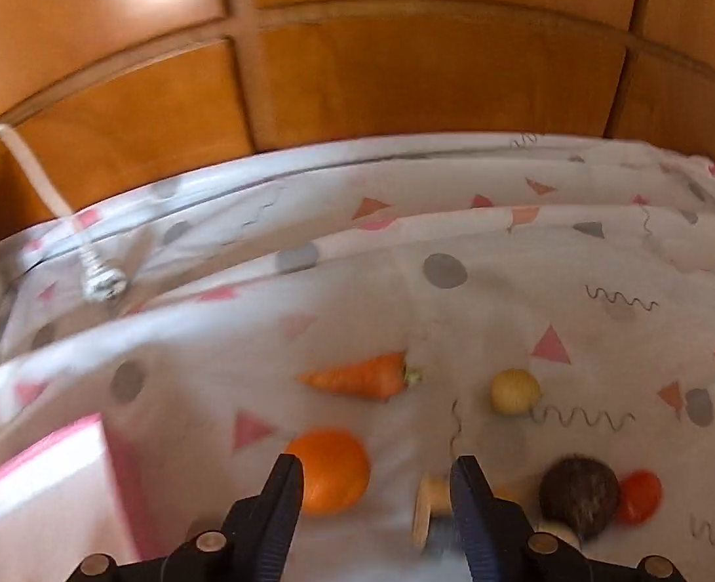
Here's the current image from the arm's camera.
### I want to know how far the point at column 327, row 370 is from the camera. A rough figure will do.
Approximately 21 cm.

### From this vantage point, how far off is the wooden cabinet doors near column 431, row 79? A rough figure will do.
Approximately 33 cm.

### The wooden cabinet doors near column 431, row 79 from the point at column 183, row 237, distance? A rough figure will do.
Approximately 25 cm.

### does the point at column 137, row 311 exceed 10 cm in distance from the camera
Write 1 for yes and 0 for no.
1

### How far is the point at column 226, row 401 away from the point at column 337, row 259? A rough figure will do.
Approximately 11 cm.

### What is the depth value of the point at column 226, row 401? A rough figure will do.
Approximately 21 cm.

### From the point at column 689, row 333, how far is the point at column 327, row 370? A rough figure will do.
Approximately 27 cm.

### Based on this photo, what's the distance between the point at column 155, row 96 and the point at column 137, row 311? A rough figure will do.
Approximately 19 cm.

